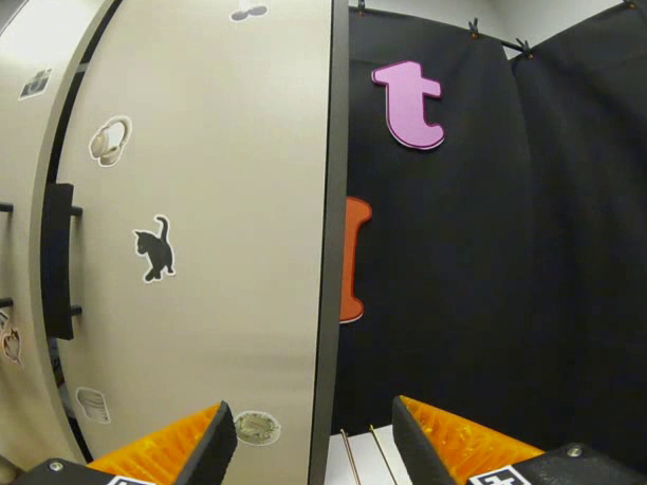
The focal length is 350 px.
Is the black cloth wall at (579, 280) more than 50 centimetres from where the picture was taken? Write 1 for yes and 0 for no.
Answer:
1
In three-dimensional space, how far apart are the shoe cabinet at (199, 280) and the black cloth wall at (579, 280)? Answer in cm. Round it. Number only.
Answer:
83
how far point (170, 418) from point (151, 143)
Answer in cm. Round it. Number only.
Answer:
28
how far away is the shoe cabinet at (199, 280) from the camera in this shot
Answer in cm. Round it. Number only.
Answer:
25
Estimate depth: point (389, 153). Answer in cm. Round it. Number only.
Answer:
76
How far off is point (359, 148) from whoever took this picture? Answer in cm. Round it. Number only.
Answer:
75
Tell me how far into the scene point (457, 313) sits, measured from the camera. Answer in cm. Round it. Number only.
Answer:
80
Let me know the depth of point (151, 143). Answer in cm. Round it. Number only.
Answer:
24
